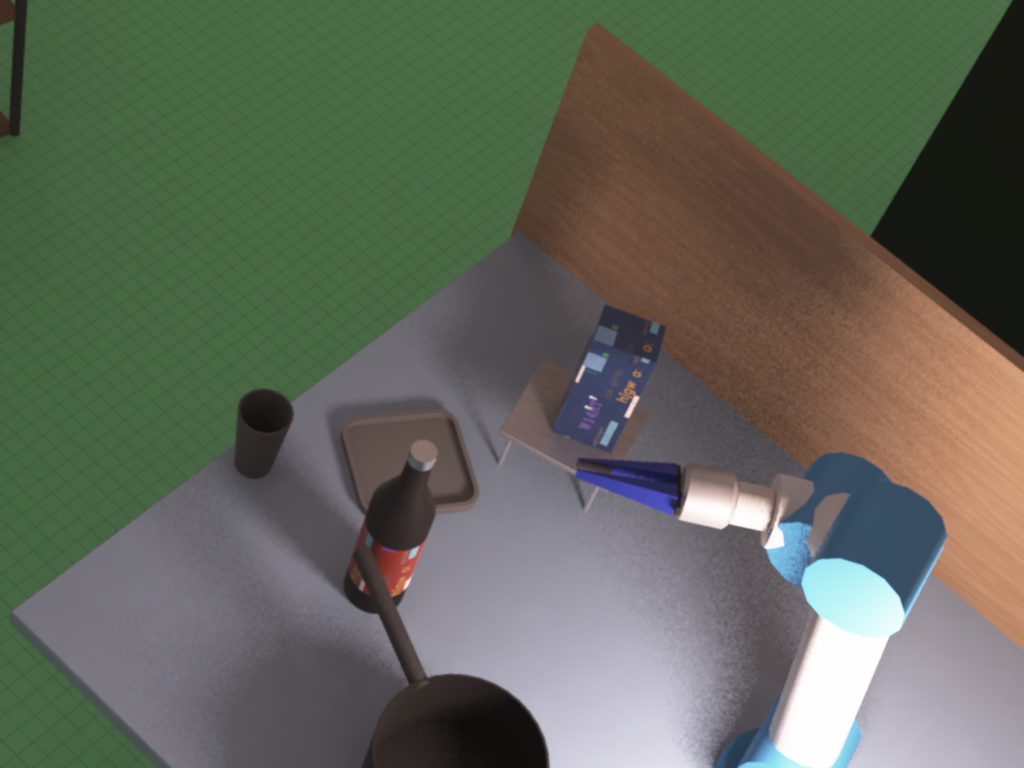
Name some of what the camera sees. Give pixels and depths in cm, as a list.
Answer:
- tray [390, 446]: 247.9 cm
- bottle [395, 528]: 218.4 cm

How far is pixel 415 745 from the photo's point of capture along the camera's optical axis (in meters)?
2.241

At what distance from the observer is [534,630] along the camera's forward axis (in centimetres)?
237.4

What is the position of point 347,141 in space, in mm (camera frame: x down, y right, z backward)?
(-481, -326, -3829)

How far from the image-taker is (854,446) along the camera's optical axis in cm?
254.1

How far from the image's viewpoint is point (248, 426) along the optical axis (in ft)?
7.581

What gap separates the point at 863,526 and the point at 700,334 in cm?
74.1

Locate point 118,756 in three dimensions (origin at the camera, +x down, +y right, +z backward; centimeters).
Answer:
(57.3, -60.5, -296.6)

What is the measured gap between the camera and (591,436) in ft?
8.009

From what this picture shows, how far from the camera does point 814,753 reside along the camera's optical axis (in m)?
2.158

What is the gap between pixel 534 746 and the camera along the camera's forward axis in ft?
7.163

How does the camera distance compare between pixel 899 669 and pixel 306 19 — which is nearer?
pixel 899 669

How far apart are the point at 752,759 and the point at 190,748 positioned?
25.06 inches

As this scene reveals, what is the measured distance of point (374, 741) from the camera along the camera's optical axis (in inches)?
83.01

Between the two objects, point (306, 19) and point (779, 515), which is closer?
point (779, 515)

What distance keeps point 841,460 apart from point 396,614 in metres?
0.529

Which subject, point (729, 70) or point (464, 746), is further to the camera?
point (729, 70)

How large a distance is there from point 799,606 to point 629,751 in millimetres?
331
